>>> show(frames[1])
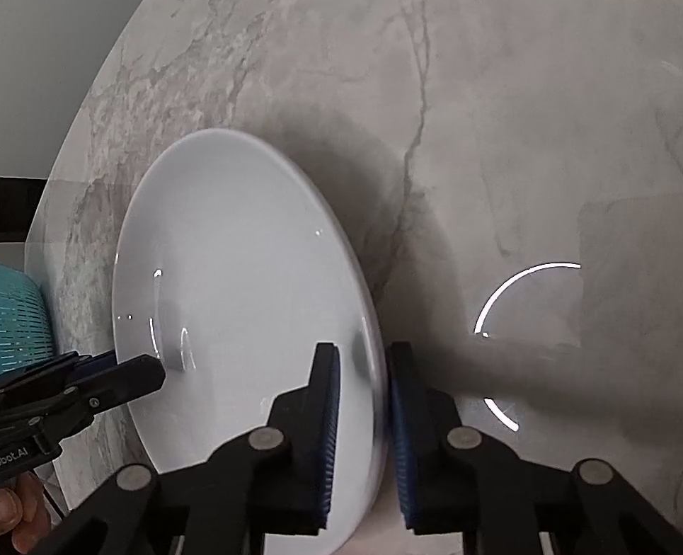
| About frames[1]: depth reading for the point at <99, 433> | 0.346 m. |
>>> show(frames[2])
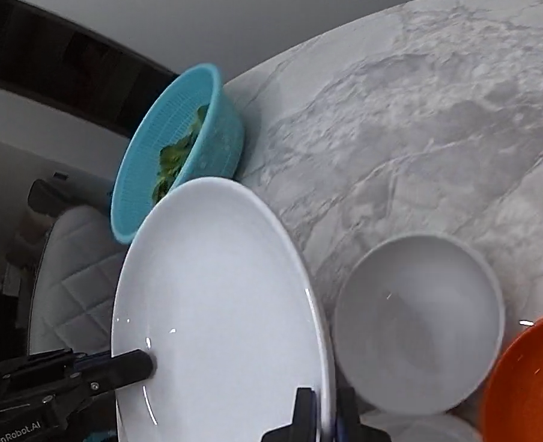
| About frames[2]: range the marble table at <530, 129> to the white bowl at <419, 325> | 0.175 m. |
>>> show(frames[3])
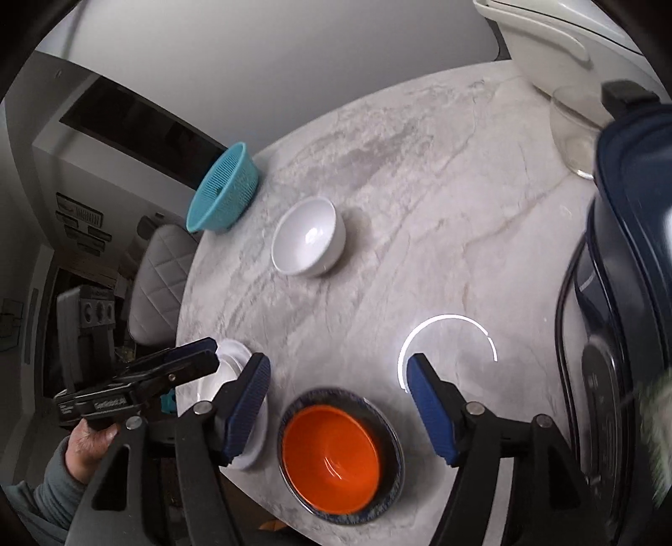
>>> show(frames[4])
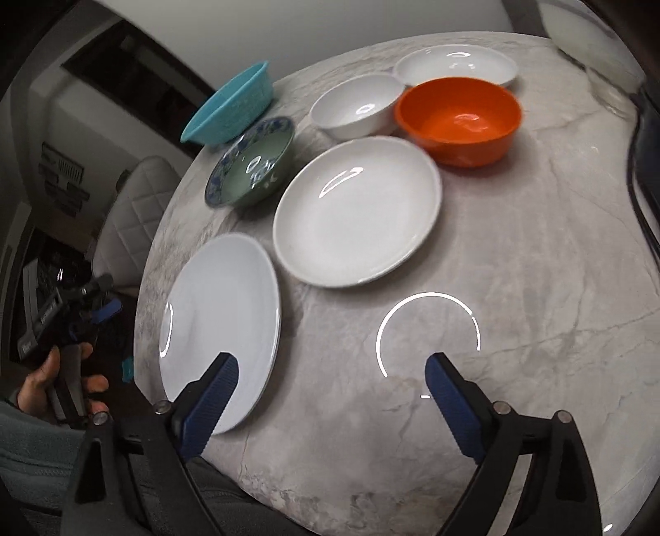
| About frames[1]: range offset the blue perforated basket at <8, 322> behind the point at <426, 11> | 0.235 m. |
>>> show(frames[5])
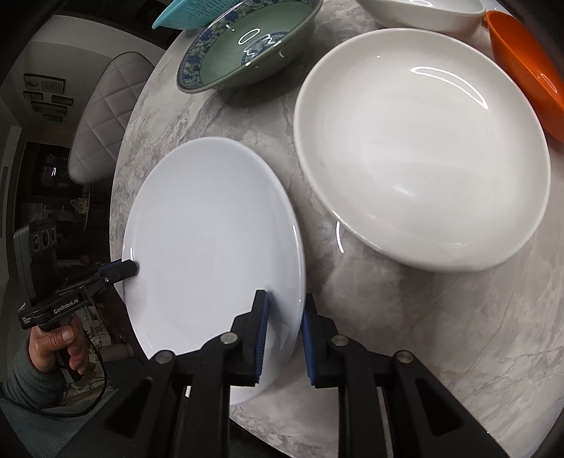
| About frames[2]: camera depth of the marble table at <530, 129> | 0.225 m. |
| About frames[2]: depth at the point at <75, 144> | 1.876 m. |
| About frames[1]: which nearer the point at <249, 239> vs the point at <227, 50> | The point at <249, 239>. |
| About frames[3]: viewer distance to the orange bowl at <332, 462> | 0.233 m. |
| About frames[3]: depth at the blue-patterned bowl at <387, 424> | 0.183 m. |
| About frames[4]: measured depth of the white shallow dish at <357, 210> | 0.225 m. |
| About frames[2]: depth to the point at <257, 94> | 0.503 m. |
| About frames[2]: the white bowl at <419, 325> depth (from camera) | 0.235 m. |
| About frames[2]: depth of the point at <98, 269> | 0.799 m. |
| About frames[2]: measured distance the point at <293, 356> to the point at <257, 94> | 0.443 m. |
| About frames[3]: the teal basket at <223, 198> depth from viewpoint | 0.471 m. |
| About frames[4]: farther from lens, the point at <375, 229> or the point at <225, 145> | The point at <225, 145>. |
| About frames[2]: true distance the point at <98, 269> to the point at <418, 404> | 0.794 m. |
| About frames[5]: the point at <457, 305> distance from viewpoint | 0.086 m. |
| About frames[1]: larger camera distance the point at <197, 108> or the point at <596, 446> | The point at <197, 108>. |
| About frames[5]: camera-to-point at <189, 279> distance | 0.171 m. |
